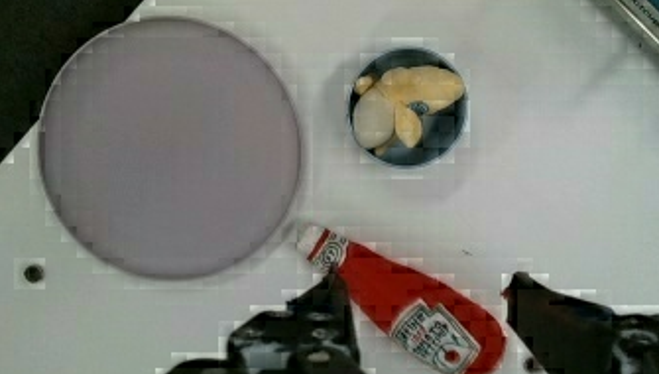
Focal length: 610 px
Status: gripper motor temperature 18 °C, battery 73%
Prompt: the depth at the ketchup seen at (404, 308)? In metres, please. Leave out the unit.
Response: 0.56

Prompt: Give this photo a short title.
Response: Tabletop items below a robot gripper

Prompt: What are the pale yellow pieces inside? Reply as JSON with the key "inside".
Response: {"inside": "a small round dark bowl"}

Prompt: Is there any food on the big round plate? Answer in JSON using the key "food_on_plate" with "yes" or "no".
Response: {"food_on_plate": "no"}

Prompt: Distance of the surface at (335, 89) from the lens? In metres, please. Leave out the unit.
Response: 0.60

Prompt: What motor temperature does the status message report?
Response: The gripper motor temperature is 18 °C.

